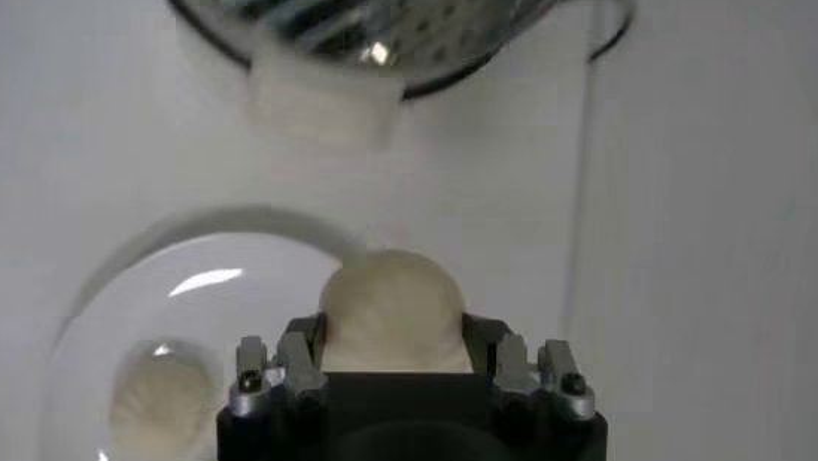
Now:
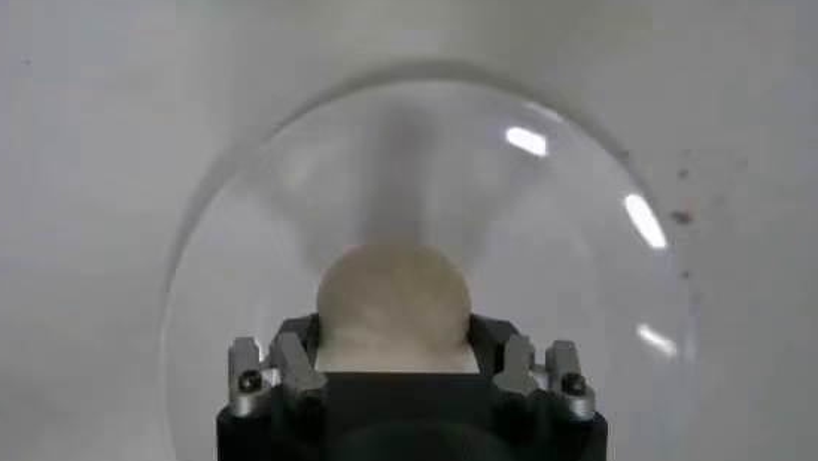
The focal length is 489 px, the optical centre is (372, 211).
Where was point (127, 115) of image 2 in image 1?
[30, 236]
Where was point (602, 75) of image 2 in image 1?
[381, 221]
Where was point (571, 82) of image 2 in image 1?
[358, 225]
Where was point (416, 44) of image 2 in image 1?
[248, 194]
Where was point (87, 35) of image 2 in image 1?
[4, 177]
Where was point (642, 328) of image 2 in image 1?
hidden
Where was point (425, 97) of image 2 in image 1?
[242, 241]
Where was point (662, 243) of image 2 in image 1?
hidden
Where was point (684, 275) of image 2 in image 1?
hidden
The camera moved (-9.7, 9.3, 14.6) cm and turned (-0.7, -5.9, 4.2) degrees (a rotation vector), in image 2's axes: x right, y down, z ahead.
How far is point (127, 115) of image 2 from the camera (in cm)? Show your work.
In image 1: (30, 236)
Lens distortion: small
With the camera's turn undone = (30, 236) rotated by (0.7, 5.9, -4.2) degrees = (103, 250)
Parallax in y = 250 - 115 = 135 px
Pixels from centre = 250 - 211 = 39 px
Depth = (focal length * move down - pixels from centre * move ahead) / parallax = (489 * 9.3 - 39 * 14.6) / 135 = (4547.7 - 569.4) / 135 = 3978.3 / 135 = 29.5 cm
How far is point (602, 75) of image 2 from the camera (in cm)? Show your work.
In image 1: (381, 221)
Lens distortion: small
With the camera's turn undone = (381, 221) rotated by (0.7, 5.9, -4.2) degrees = (432, 213)
Parallax in x = 432 - 602 = -170 px
Pixels from centre = 432 - 372 = 60 px
Depth = (focal length * move right - pixels from centre * move ahead) / parallax = (489 * (-9.7) - 60 * 14.6) / (-170) = (-4743.3 - 876) / (-170) = -5619.3 / (-170) = 33.1 cm
